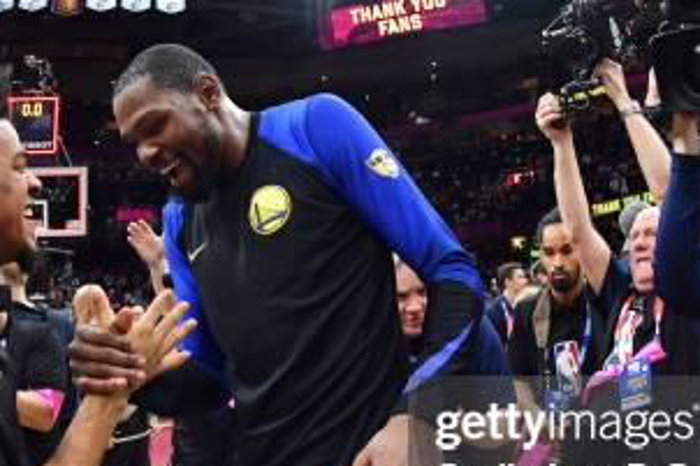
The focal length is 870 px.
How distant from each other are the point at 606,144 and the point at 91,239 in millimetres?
16122

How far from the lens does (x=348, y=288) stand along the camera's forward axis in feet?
6.81

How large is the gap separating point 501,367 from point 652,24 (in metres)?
1.55

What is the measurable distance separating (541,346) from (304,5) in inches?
825

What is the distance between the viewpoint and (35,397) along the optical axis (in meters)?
3.20

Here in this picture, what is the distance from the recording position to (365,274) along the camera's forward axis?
2.09 meters

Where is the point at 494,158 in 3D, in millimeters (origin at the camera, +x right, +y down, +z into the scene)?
(4296, -2191, 26674)

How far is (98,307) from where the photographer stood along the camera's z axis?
1.98 metres

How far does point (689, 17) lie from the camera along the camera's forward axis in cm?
184

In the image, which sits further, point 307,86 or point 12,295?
point 307,86

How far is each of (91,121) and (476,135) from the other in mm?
11991

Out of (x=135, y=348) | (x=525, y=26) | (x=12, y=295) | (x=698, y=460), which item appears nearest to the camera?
(x=135, y=348)

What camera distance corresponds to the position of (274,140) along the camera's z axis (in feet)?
7.07

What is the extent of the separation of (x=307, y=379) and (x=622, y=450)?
164 cm

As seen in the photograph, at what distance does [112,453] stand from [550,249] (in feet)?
9.04

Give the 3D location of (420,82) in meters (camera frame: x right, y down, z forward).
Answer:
(2.11, -4.56, 27.09)

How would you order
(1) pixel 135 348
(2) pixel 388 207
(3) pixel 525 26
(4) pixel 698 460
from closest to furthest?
1. (1) pixel 135 348
2. (2) pixel 388 207
3. (4) pixel 698 460
4. (3) pixel 525 26

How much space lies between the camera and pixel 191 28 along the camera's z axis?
83.5 feet

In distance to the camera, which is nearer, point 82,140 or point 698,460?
point 698,460

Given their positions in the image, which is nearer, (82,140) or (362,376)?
(362,376)

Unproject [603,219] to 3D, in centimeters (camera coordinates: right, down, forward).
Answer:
(618, -31, 2195)

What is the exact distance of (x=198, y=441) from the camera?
3.70 meters

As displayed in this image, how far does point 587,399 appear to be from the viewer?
348cm
